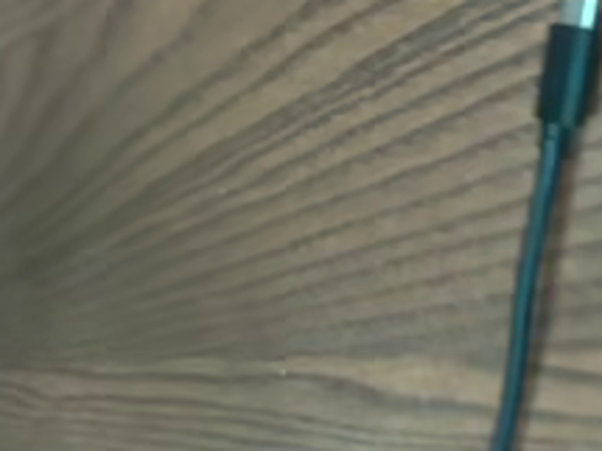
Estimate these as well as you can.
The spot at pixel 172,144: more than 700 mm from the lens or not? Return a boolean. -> false
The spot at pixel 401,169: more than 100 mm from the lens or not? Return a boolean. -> true
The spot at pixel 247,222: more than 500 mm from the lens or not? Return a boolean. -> false
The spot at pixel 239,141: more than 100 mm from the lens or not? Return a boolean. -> true
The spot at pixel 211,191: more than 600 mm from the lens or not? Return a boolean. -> false
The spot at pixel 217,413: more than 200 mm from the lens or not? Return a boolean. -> true
